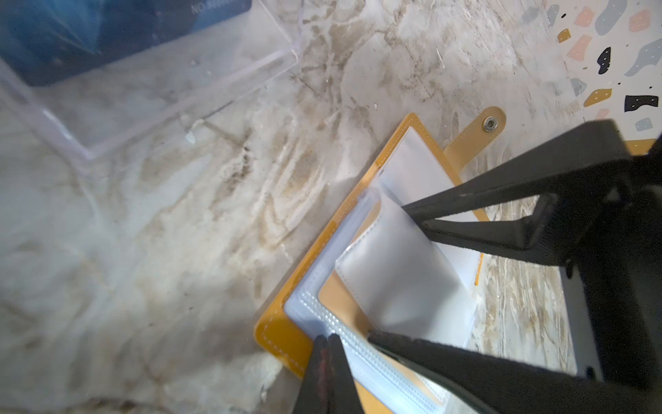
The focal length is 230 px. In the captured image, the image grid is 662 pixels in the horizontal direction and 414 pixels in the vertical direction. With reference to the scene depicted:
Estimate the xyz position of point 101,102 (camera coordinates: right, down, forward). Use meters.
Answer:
(-0.074, -0.036, 0.077)

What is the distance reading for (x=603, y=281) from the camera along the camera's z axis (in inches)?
3.61

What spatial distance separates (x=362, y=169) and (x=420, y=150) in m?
0.053

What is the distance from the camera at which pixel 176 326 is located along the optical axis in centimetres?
7.8

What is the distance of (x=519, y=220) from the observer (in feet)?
0.390

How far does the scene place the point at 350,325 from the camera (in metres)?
0.102

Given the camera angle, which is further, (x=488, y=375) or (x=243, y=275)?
(x=243, y=275)

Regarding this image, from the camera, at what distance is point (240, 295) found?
0.090 metres

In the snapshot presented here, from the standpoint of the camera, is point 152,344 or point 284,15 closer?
point 152,344

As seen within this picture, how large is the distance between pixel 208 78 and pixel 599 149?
0.463 ft

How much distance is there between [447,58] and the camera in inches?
8.38

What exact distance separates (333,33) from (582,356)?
0.623 ft

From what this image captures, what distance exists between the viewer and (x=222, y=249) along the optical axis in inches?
3.52

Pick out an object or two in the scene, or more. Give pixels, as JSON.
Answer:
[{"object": "clear acrylic tray", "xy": [180, 107]}]

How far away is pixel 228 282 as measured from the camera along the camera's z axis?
0.089 m

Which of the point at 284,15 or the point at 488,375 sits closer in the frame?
the point at 488,375

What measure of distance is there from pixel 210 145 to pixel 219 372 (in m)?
0.079

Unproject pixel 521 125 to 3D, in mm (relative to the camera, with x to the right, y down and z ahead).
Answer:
(233, -103, 279)
